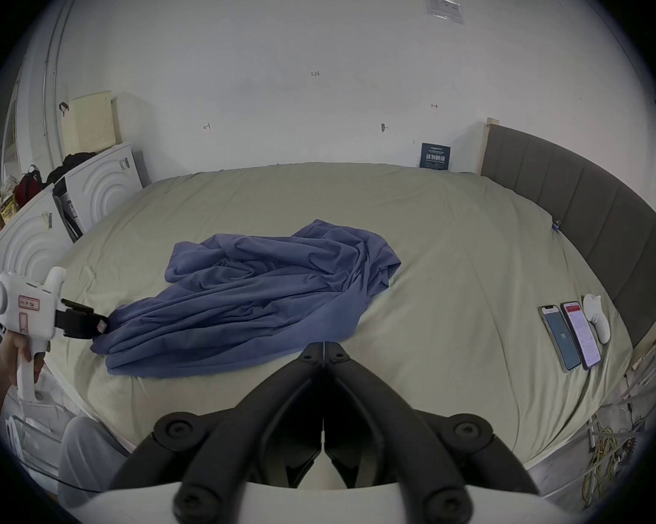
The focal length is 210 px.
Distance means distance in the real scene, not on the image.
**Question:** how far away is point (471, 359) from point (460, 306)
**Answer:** 9.2 centimetres

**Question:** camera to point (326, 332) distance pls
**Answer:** 24.7 centimetres

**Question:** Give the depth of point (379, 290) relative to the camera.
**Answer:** 31.5 centimetres

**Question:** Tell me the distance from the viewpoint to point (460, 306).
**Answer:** 28.7 centimetres

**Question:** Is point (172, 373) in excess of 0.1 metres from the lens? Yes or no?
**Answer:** yes

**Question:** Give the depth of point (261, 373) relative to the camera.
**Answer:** 21.8 centimetres

